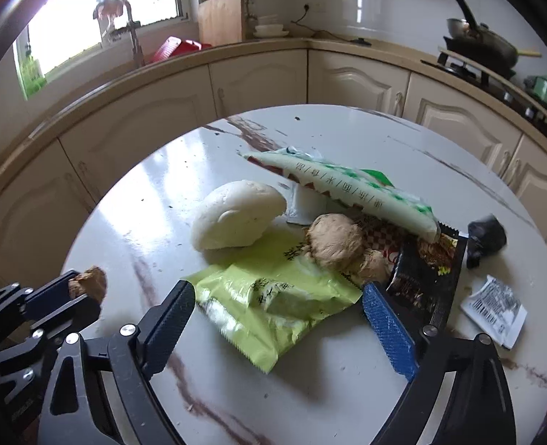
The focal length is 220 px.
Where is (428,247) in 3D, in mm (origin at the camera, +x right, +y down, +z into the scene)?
(92, 15, 110)

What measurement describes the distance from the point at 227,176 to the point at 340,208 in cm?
10.4

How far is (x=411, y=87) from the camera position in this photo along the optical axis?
457 millimetres

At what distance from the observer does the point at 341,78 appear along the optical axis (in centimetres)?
60.6

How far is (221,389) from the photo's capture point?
0.083 m

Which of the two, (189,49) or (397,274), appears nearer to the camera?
(397,274)

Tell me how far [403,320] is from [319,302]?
0.041 m

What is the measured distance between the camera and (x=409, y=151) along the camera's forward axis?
21.4 cm

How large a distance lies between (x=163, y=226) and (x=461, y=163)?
1.091 feet

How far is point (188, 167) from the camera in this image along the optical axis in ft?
0.675

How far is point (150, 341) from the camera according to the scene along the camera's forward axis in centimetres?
6.3

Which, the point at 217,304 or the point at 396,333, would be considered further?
the point at 217,304

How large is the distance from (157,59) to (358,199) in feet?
2.690

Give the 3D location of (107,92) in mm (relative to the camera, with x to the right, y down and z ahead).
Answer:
(-363, -283, 323)

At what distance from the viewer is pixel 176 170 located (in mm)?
204

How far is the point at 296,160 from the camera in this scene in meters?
0.131
